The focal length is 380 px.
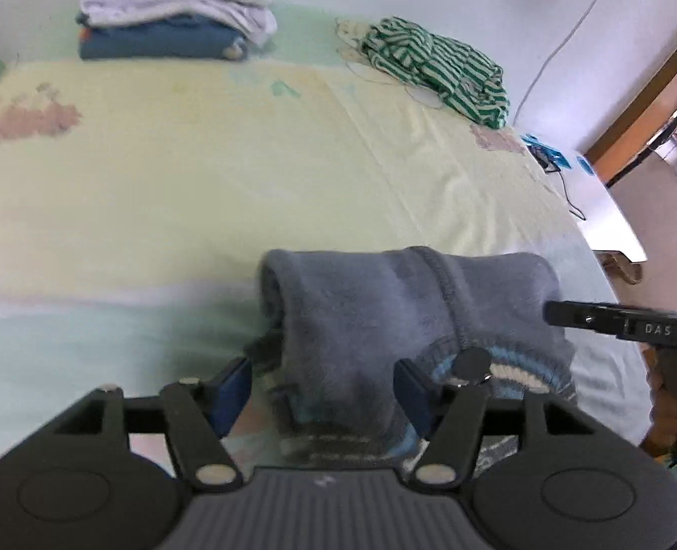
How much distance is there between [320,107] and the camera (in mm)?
393

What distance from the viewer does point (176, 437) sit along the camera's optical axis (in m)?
0.07

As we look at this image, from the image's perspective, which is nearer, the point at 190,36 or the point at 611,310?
the point at 611,310

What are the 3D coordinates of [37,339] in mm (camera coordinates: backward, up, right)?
(-171, -40, -183)

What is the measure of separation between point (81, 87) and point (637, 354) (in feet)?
2.51

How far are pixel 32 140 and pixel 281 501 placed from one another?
354 mm

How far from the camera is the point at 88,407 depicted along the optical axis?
7.8 cm

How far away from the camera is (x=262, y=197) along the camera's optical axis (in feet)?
0.96

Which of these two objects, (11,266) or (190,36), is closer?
(11,266)

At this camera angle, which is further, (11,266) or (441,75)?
(441,75)

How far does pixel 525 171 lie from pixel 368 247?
361 millimetres

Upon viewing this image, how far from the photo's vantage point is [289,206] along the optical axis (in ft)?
0.98

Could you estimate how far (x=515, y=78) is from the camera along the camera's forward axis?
82.7 centimetres

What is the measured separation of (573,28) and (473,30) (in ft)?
1.11

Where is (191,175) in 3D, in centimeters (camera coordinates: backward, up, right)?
(-27.8, 8.1, -11.9)

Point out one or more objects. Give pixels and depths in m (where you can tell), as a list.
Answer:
- crumpled green-and-white striped garment (437,67): 0.511 m
- yellow-green sheet (196,182): 0.277 m
- folded grey-blue knit garment (367,313)

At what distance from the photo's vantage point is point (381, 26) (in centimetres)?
51.7

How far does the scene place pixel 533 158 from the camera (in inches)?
21.87
